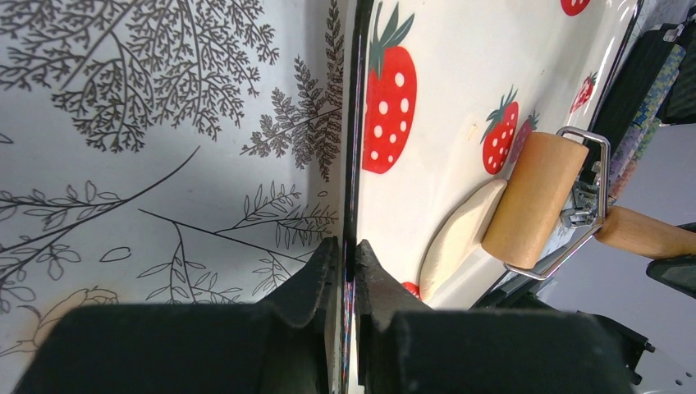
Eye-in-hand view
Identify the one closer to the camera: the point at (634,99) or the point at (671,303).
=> The point at (634,99).
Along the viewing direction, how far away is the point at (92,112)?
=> 7.6 centimetres.
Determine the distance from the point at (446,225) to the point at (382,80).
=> 11.7 centimetres.
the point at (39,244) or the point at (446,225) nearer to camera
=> The point at (39,244).
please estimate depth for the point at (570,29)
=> 25.7 centimetres.
